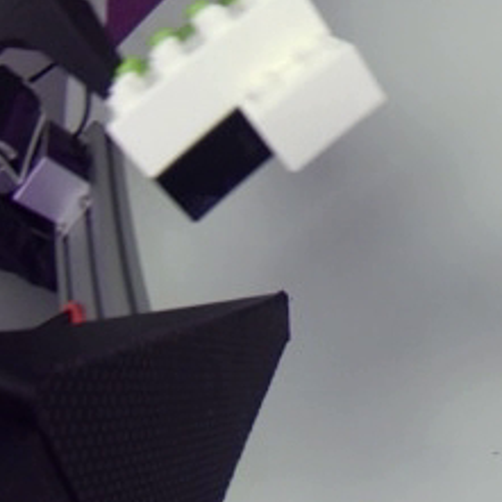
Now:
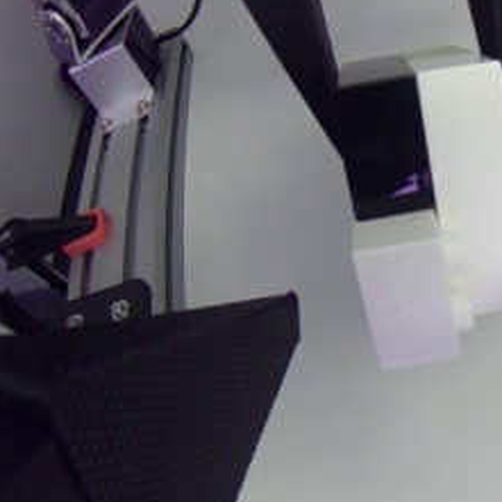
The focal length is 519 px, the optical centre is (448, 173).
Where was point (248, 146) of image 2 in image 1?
hidden
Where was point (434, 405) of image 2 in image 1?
[374, 374]
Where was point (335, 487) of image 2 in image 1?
[315, 477]
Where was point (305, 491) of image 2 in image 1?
[294, 488]
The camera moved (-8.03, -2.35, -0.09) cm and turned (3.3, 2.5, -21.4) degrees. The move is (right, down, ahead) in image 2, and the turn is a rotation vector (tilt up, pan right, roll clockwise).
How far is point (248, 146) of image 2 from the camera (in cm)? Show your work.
Match in image 1: hidden, so can't triangulate
Depth by eye ≈ 37.3 cm
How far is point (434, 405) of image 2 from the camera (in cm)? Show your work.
Match in image 1: (374, 374)
Lens distortion: too large to triangulate
Depth by eye ≈ 24.7 cm
